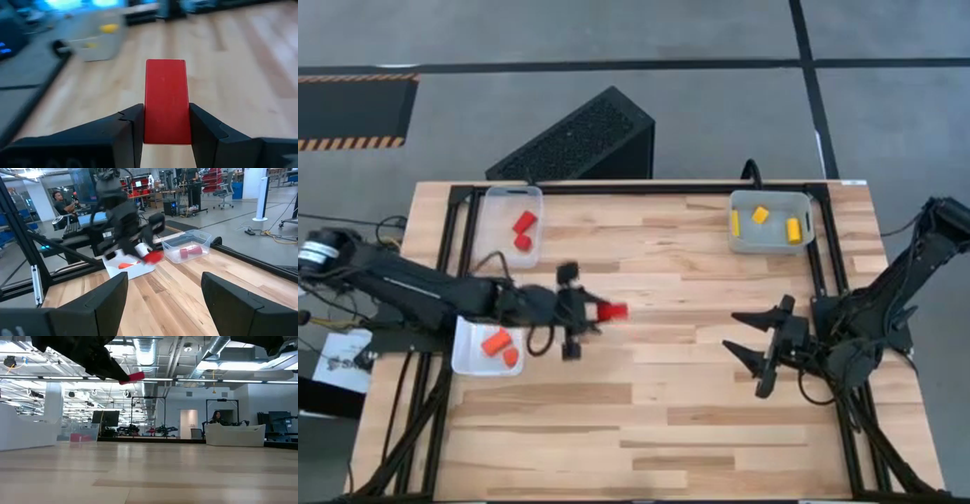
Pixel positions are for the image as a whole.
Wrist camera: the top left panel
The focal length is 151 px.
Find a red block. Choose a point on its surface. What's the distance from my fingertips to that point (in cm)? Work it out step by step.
Where the fingertips would meet: at (164, 111), depth: about 11.0 cm
Red block: at (166, 101), depth: about 10.0 cm
Forward = object depth - fingertip depth = 10.0 - 11.0 = -1.0 cm
Right of the fingertips: about 0.0 cm
Down from the fingertips: about -0.9 cm
Distance = sqrt(forward^2 + right^2 + down^2) = sqrt((-1.0)^2 + 0.0^2 + (-0.9)^2) = 1.3 cm
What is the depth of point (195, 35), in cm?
44.9
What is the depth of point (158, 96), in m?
0.101
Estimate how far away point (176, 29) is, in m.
0.495
